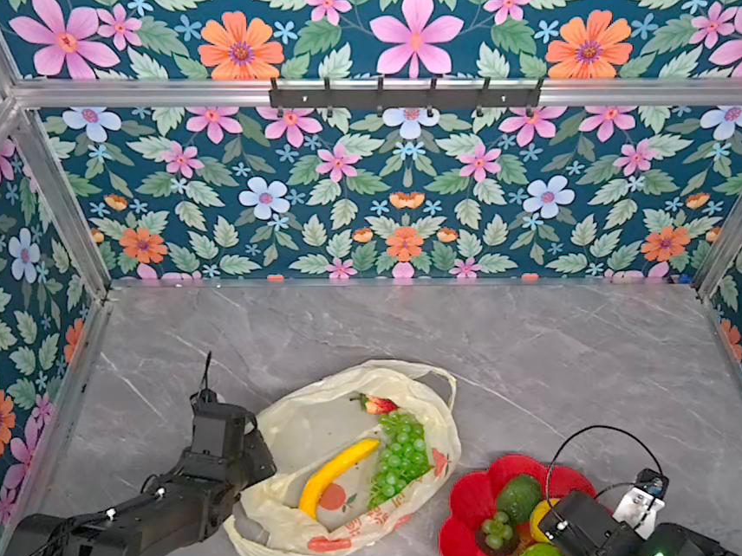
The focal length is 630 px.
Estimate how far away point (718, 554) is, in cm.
57.0
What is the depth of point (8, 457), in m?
0.993
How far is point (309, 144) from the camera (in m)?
1.043
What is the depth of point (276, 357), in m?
1.124
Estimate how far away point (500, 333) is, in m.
1.157
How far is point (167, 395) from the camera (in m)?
1.072
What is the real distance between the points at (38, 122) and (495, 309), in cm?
83.4
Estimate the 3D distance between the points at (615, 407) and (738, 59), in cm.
55.4
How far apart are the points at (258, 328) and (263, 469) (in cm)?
36.3
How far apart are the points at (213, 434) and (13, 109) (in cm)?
60.5
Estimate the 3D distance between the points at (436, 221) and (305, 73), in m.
0.356
